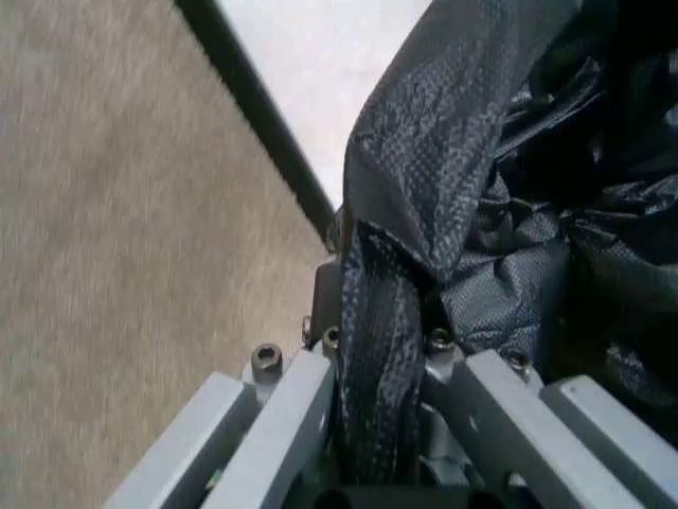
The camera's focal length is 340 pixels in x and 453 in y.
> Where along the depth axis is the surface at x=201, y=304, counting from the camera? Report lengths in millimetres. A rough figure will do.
412 mm.
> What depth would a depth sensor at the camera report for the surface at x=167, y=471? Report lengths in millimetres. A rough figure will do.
64 mm.
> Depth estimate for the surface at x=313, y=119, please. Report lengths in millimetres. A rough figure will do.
460 mm.
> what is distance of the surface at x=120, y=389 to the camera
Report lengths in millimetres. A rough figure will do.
331 mm.
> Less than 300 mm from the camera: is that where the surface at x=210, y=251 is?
No.
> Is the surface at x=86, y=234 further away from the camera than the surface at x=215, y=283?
No.
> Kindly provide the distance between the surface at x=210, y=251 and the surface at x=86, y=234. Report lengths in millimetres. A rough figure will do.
135 mm.
